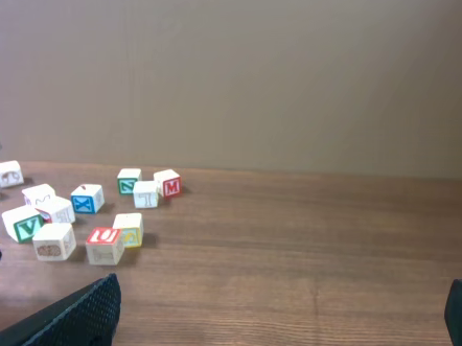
What about the pale wooden cube at column 54, row 244, within 20 cm of the jaw tips?
A) No
B) Yes
A
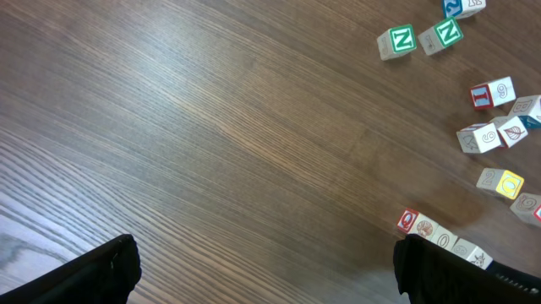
What about the pale wooden cube at column 478, row 136, within 85 cm of the jaw tips?
A) No
B) Yes
B
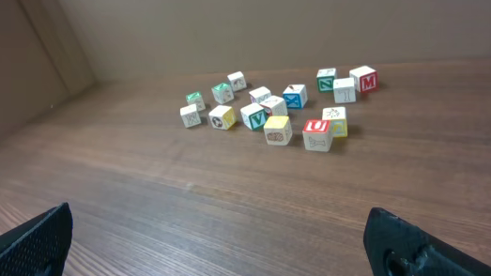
What about the pale wooden cube at column 316, row 130, within 20 cm of the jaw tips?
A) Yes
B) No
B
